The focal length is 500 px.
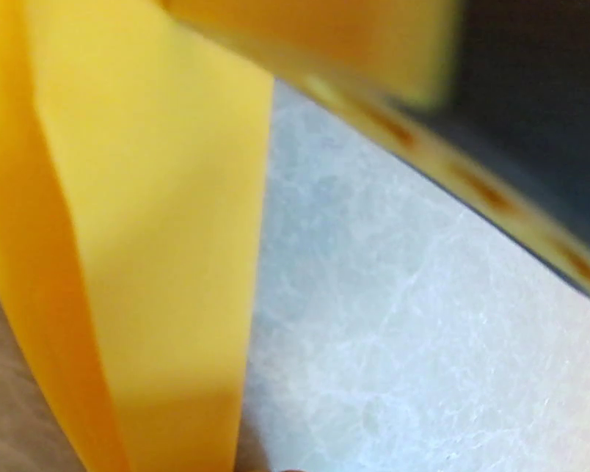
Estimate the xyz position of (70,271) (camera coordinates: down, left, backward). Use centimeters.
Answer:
(0.5, 3.0, -6.2)

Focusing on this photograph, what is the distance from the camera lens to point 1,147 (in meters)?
0.055

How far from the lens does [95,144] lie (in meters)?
0.061

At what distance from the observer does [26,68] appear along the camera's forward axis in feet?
0.177

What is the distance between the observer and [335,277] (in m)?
0.101

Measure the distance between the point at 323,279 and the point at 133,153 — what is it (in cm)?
4.8

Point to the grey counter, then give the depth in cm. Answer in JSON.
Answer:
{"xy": [416, 321], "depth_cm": 12.0}

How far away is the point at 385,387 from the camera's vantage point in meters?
0.114

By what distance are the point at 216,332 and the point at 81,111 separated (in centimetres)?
4.2

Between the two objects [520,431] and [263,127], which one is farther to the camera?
[520,431]

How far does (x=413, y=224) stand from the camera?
0.381 feet

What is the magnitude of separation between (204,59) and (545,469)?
264mm

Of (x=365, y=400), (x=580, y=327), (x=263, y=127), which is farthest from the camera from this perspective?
(x=580, y=327)

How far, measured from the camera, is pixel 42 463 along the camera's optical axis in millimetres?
64

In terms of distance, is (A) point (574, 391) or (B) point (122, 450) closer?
(B) point (122, 450)

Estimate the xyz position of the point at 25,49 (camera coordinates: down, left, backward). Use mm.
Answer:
(-25, 35, -53)

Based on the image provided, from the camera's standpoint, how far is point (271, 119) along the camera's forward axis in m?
0.087

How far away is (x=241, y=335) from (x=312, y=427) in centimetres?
3.1
